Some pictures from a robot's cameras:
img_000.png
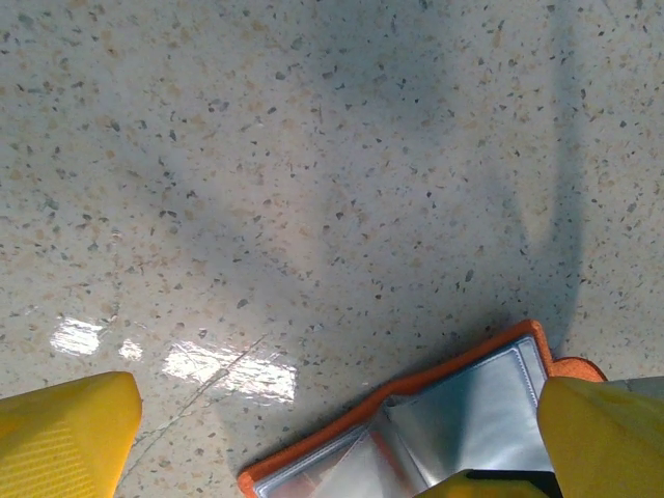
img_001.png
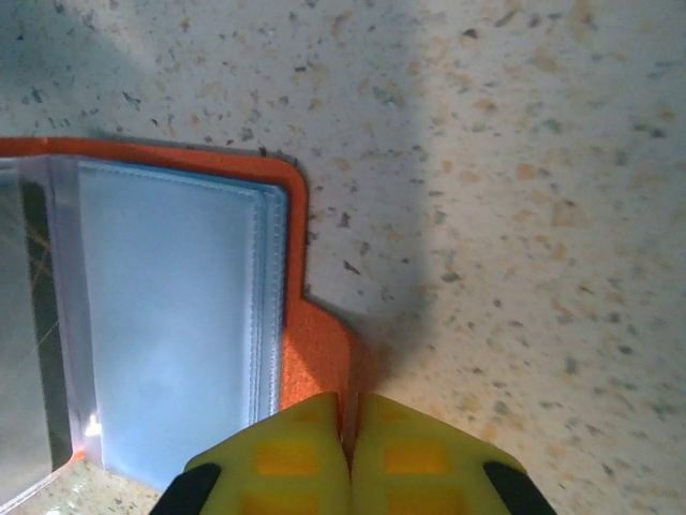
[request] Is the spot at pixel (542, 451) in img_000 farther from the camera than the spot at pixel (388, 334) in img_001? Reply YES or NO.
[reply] YES
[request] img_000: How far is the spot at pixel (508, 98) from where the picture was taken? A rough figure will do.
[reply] about 16 cm
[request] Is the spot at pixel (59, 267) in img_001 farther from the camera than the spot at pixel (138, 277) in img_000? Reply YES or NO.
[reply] NO
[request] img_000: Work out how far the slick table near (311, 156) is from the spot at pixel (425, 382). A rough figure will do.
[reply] about 11 cm
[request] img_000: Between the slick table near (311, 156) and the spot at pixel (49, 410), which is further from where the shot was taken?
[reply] the slick table near (311, 156)
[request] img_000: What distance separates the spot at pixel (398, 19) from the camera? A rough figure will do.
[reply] about 14 cm
